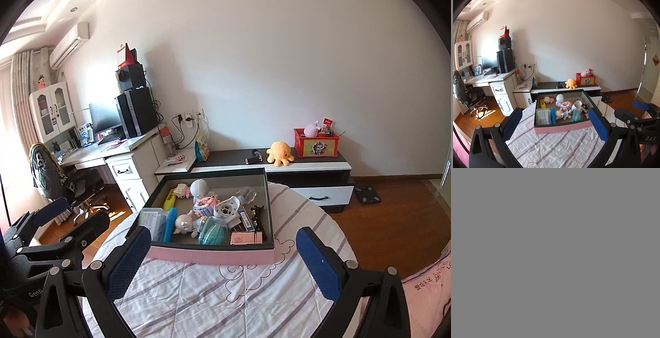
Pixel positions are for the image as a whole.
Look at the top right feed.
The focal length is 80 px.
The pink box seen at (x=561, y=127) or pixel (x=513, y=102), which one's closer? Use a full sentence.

Between pixel (x=513, y=102) and the pink box seen at (x=561, y=127), the lens is nearest to the pink box seen at (x=561, y=127).

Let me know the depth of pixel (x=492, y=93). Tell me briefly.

The distance between the lens and pixel (x=492, y=93) is 159.5 cm.

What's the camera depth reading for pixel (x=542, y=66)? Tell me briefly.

The range from the camera to pixel (x=542, y=66) is 138.7 cm.

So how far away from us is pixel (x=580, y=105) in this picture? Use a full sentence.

The estimated depth of pixel (x=580, y=105) from the camera is 36.2 cm.

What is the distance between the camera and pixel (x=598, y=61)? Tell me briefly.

Measured from the camera, pixel (x=598, y=61) is 137.9 cm away.

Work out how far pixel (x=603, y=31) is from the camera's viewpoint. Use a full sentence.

From where the picture was taken, pixel (x=603, y=31) is about 112.0 cm away.

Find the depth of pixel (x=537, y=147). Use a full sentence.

From the viewpoint of this photo, pixel (x=537, y=147) is 21.1 cm away.

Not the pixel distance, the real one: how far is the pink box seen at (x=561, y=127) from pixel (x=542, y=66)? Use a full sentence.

The vector from the pink box seen at (x=561, y=127) to pixel (x=542, y=66) has a length of 124.5 cm.

